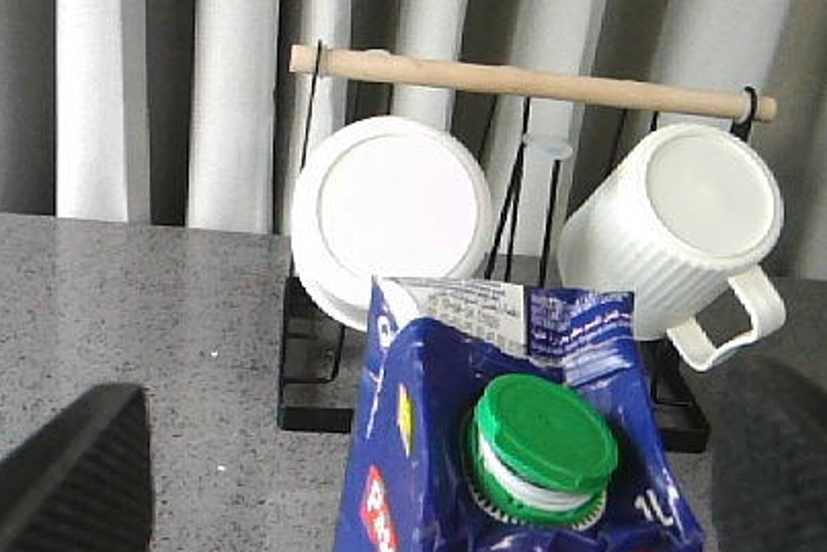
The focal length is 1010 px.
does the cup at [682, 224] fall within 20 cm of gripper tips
no
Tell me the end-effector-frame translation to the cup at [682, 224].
right by 10.8 cm, down by 10.2 cm and forward by 31.9 cm
